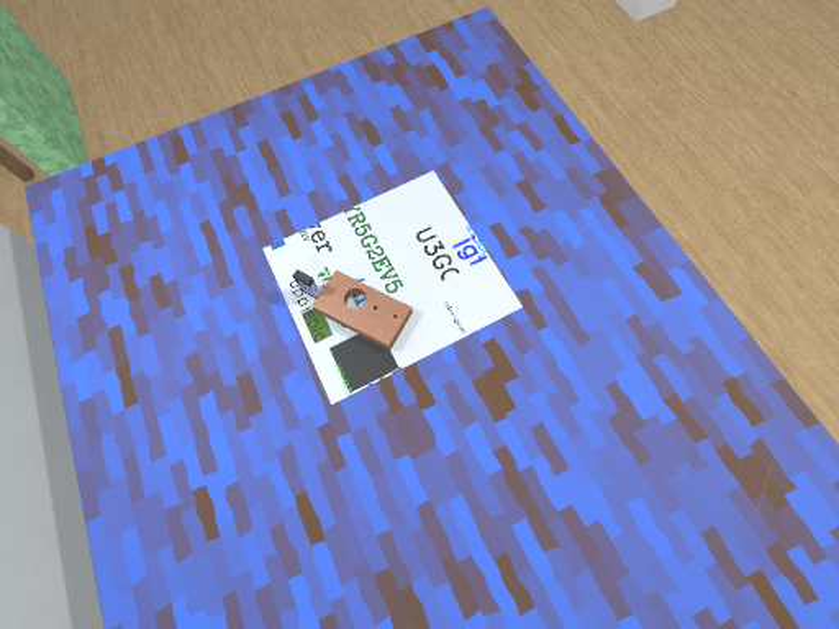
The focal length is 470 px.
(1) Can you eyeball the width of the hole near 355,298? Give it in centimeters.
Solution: 3
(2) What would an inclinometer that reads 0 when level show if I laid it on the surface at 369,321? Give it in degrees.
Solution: 0
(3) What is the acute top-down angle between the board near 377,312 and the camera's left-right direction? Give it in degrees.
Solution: 29
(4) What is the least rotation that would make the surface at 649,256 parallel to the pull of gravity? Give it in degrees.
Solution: 90
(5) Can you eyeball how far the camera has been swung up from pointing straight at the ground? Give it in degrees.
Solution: 22
